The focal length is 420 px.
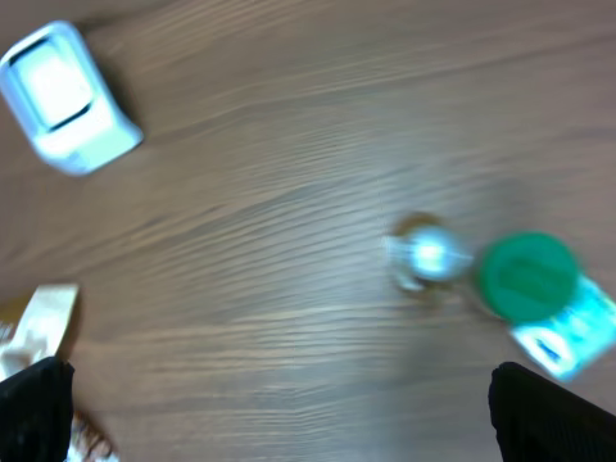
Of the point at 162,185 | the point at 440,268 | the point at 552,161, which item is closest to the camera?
the point at 440,268

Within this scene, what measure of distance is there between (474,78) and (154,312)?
0.395 meters

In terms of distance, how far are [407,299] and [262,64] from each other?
0.934 feet

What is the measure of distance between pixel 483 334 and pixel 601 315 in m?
0.088

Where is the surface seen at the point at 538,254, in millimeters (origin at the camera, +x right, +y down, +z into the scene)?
(158, 16, 292)

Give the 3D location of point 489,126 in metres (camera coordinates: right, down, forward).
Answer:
(0.168, -0.097, 0.390)

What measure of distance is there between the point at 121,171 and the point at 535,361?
1.487 ft

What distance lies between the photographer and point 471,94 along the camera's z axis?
0.397 meters

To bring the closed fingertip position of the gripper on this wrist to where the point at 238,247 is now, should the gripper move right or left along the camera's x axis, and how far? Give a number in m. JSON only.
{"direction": "left", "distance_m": 0.068}

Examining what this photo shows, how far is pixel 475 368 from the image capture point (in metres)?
0.367

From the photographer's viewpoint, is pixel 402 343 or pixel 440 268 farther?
pixel 402 343

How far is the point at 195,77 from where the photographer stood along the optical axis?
0.458 metres

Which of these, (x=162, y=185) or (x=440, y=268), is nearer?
(x=440, y=268)

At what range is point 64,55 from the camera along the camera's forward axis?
1.318 feet

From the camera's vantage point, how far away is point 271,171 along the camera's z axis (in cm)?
42.7

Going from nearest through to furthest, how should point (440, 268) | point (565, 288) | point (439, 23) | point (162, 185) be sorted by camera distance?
point (440, 268), point (565, 288), point (439, 23), point (162, 185)

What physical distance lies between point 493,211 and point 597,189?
0.086m

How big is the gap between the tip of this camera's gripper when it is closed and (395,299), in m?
0.306

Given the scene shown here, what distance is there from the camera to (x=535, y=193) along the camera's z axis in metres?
0.375

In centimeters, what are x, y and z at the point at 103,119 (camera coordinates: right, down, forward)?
(-20.5, -11.1, 40.7)

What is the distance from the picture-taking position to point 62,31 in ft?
1.309

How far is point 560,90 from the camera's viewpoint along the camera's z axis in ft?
1.253

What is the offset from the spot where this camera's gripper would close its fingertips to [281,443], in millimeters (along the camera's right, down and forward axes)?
(-21, 166, 296)

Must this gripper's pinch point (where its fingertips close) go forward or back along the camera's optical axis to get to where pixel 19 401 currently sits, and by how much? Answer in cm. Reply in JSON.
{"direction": "back", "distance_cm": 2.1}

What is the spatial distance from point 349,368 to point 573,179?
0.853 feet

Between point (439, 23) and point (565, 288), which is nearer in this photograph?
point (565, 288)

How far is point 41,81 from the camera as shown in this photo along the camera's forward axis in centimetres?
40.8
